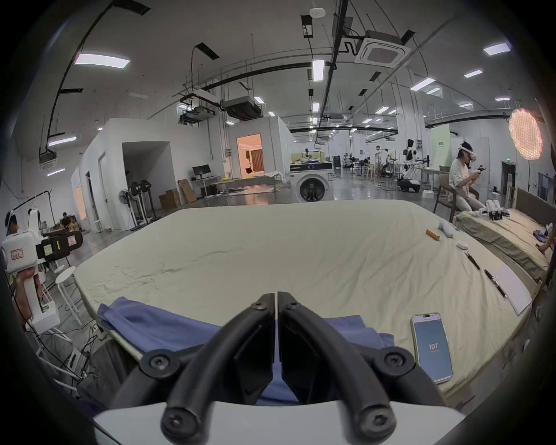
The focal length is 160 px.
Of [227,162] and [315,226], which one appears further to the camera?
[227,162]

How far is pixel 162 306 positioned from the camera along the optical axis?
0.332 meters

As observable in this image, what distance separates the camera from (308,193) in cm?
231.3

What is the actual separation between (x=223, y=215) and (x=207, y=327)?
86.0 cm

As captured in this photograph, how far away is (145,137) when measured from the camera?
350.5 cm

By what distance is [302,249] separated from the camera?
0.561m

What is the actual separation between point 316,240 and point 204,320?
17.99 inches

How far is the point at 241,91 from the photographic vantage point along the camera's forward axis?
659.4 centimetres

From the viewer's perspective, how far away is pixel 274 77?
18.848 ft

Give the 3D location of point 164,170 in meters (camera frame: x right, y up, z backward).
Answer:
(-4.116, 1.888, -4.875)

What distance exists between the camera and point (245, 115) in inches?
225.98

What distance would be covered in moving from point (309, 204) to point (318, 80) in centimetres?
507.1

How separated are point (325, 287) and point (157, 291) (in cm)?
48.8

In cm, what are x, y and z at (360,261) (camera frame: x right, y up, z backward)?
(24.4, -11.6, -44.5)

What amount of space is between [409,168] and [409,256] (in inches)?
196.63

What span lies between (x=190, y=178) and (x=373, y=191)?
21.075 ft

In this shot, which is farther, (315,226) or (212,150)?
(212,150)

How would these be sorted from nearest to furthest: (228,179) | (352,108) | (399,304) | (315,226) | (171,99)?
(399,304) < (315,226) < (228,179) < (171,99) < (352,108)

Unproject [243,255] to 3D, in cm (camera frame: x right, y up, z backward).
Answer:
(-12.4, -11.3, -56.4)

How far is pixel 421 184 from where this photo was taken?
3.852m

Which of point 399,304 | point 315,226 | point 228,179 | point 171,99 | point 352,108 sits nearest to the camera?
point 399,304

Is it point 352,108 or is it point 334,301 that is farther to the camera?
point 352,108

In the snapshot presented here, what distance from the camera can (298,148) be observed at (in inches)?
307.89
